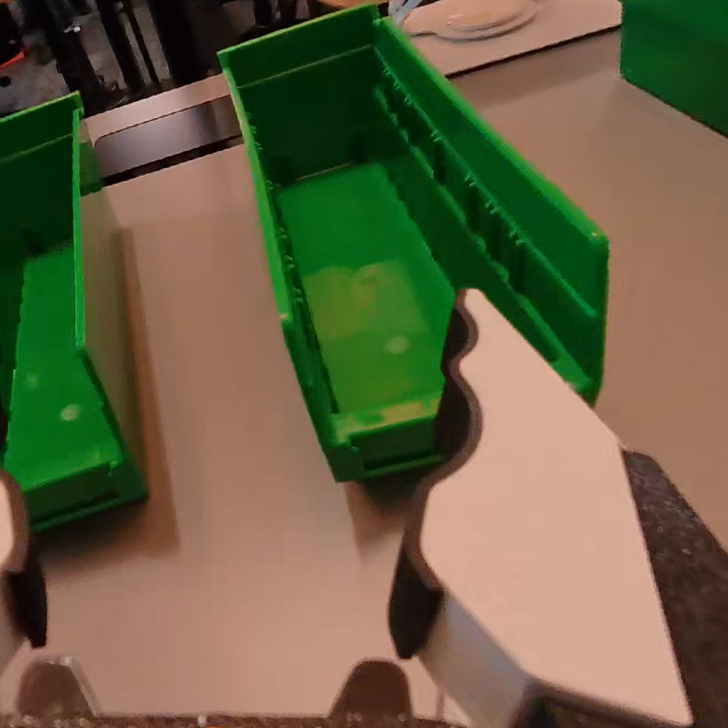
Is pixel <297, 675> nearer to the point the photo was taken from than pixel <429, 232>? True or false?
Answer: true
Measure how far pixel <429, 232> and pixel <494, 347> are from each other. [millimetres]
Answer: 270 mm
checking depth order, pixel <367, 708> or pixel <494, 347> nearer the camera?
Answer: pixel <367, 708>
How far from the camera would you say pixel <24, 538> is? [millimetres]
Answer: 67 mm
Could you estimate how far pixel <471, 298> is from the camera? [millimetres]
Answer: 130 mm
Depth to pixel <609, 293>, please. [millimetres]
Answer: 341 mm
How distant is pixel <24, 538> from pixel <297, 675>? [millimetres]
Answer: 184 mm
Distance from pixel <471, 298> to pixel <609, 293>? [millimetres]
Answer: 232 mm
